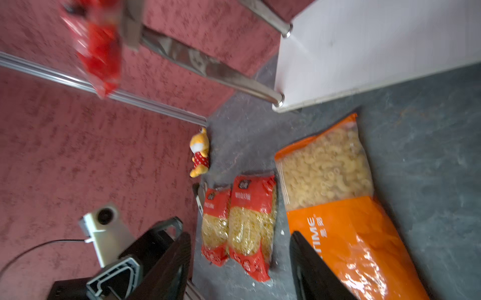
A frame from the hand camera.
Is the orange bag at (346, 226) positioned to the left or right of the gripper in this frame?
Right
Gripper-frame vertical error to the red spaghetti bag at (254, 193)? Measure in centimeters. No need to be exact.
Down: 20 cm
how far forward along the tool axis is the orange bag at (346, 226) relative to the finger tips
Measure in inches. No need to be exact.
4 in
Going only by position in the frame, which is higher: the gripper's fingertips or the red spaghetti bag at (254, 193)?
The red spaghetti bag at (254, 193)
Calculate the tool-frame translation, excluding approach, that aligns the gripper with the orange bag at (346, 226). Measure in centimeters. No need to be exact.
Right: 16 cm, down: 11 cm
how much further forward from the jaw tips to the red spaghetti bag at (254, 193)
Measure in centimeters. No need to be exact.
26 cm
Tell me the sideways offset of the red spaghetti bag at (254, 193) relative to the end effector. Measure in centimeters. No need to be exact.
Right: 5 cm
